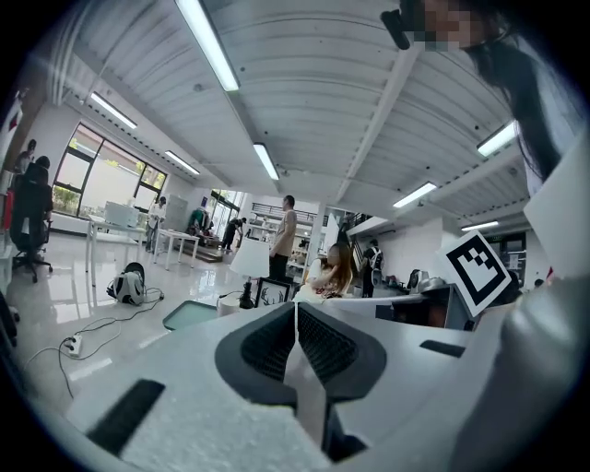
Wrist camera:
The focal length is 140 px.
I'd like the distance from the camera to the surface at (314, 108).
1.5 metres.
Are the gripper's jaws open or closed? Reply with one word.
Closed
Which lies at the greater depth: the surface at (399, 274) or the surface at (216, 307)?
The surface at (399, 274).
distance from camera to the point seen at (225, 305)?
0.5 metres.
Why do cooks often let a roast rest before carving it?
To keep it juicy
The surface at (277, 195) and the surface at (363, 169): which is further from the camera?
The surface at (277, 195).
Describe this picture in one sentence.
A fisheye view from a gripper shows a bright workshop or office with several people, white tables, a backpack and cables on a shiny floor, and long ceiling lights.
